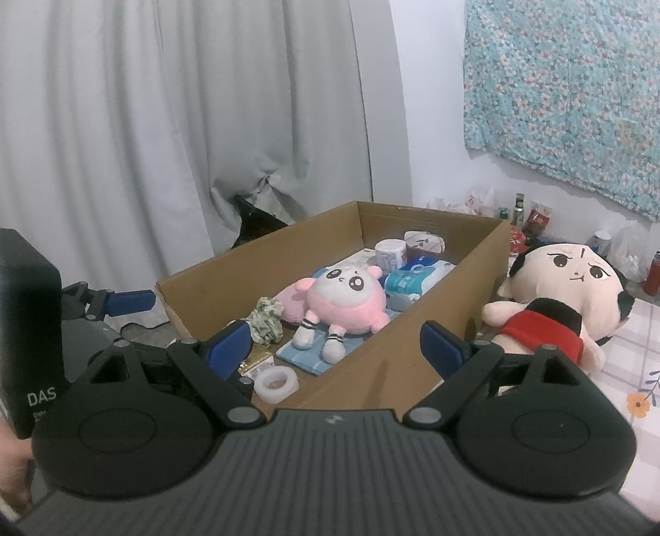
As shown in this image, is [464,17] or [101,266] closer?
[101,266]

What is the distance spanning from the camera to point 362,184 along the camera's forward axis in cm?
161.7

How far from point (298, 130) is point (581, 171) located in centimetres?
143.1

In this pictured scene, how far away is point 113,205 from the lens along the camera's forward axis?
0.937 metres

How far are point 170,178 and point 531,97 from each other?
1728 mm

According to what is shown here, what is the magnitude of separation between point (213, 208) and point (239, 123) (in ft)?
1.343

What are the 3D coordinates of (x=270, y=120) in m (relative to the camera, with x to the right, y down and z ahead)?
(-0.281, -0.665, 1.313)

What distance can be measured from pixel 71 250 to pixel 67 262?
60mm

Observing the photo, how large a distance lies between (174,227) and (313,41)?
113.9 centimetres

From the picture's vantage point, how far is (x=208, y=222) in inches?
52.56

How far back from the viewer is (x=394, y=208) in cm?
51.3

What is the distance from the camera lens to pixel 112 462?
36mm

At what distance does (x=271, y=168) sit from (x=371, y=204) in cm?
98.3

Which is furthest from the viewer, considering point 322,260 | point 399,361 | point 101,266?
point 101,266

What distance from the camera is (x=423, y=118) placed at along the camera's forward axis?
1.406 m

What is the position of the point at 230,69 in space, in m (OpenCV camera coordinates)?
(-0.438, -0.844, 1.098)

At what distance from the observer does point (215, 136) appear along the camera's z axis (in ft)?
3.908

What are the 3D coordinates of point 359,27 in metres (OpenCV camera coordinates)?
(0.163, -1.309, 1.335)

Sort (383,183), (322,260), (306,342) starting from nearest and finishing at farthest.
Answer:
(306,342)
(322,260)
(383,183)

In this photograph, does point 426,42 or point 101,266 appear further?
point 426,42

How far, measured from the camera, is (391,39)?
1.238 meters

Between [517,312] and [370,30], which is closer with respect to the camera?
[517,312]

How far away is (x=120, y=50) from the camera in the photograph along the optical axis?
0.725m
